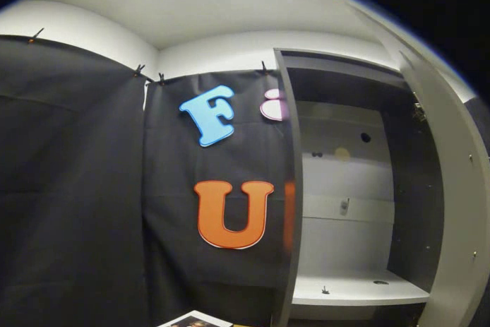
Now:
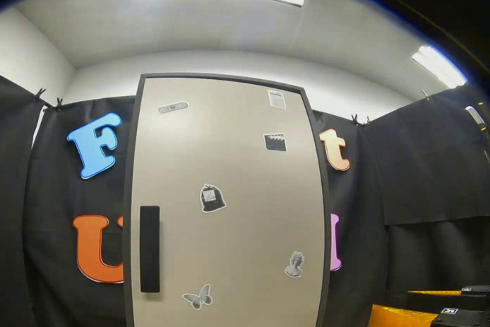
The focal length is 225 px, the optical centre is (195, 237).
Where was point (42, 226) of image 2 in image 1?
[162, 192]
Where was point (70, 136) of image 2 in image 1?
[182, 107]
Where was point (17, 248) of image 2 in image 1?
[134, 213]
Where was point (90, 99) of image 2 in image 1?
[195, 74]
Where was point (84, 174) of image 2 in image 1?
[203, 142]
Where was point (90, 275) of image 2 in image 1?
[211, 241]
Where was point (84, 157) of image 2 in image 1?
[201, 126]
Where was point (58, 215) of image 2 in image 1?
[179, 181]
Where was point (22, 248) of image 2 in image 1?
[139, 214]
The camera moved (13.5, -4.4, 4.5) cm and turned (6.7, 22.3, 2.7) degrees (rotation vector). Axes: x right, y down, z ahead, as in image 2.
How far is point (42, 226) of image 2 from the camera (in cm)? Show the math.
Match in image 1: (162, 192)
Lens distortion: too large to triangulate
Depth by eye ≈ 77.4 cm
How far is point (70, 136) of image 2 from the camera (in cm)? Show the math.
Match in image 1: (182, 107)
Lens distortion: too large to triangulate
Depth by eye ≈ 82.6 cm
